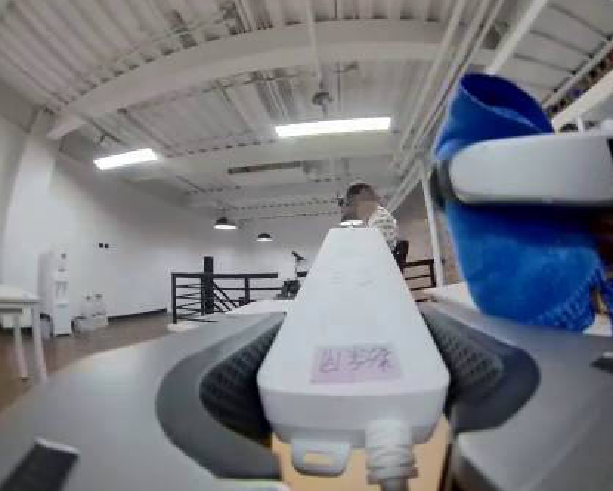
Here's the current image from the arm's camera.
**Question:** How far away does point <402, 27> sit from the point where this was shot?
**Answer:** Approximately 1.06 metres.

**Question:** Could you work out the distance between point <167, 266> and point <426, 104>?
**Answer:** Around 4.67 metres, point to point.

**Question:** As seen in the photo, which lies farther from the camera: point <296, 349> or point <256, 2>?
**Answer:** Point <256, 2> sits farther back.

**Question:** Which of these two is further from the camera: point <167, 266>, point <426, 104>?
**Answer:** The more distant is point <167, 266>.

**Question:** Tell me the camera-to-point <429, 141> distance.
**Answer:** Estimated at 2.52 metres.

